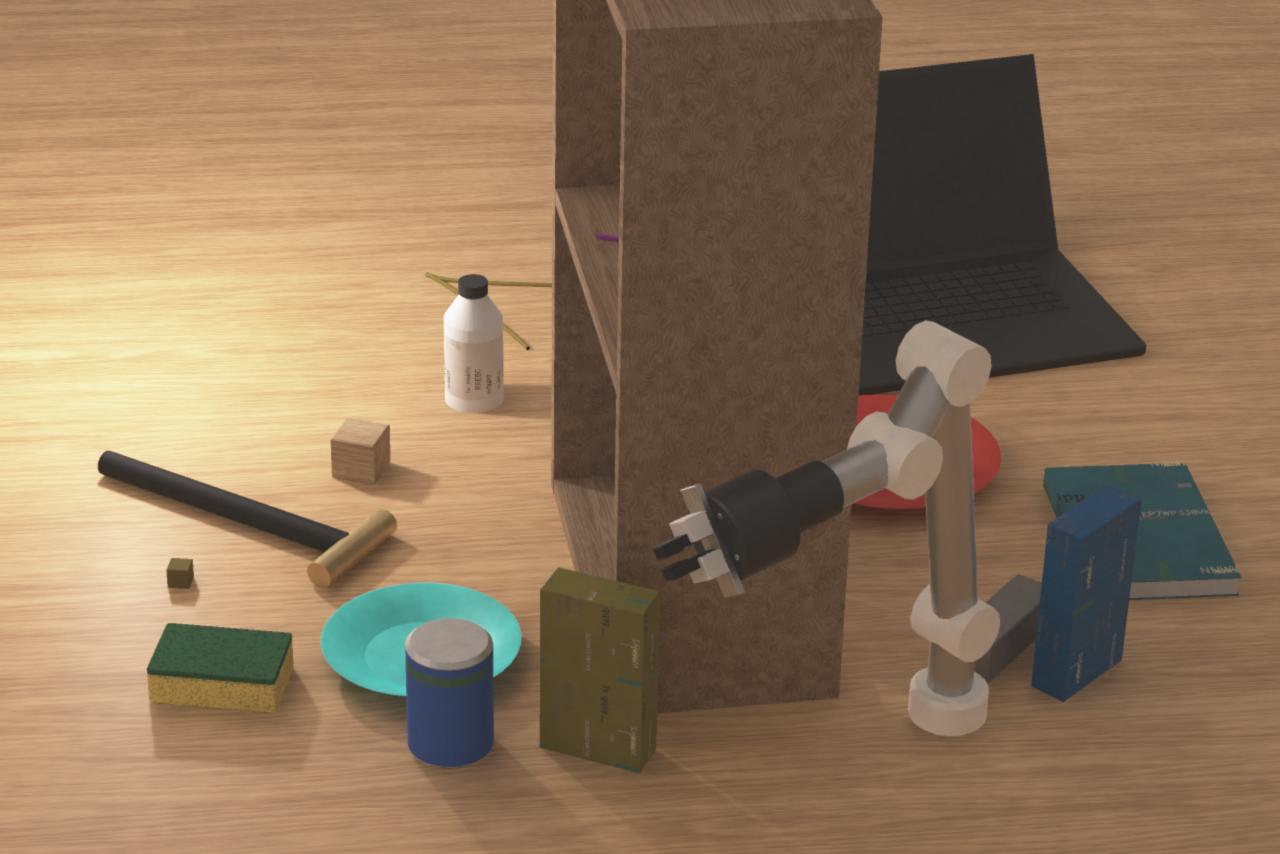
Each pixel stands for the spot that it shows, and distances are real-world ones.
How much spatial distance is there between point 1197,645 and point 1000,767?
0.899 feet

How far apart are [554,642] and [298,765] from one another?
0.246 m

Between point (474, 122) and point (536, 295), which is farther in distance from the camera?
point (474, 122)

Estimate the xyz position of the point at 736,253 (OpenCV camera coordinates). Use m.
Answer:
(0.077, -0.139, 2.431)

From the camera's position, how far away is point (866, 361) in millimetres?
3176

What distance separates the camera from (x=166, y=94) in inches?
147.62

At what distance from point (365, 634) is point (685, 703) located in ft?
0.999

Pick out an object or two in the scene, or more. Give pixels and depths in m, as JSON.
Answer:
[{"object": "can", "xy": [449, 693], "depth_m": 2.531}, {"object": "block", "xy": [180, 573], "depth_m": 2.796}]

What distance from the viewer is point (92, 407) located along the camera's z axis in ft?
10.130

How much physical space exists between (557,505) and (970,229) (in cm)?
69.6

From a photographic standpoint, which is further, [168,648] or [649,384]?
[168,648]

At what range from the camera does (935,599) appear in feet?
8.450

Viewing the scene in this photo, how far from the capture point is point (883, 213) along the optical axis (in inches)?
132.04

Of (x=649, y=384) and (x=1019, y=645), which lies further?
(x=1019, y=645)

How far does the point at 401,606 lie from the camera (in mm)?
2766

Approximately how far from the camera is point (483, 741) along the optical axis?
257.4 cm

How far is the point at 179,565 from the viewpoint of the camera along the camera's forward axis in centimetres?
280.1

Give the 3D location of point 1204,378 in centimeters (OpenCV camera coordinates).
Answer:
(59.3, -5.1, 318.3)
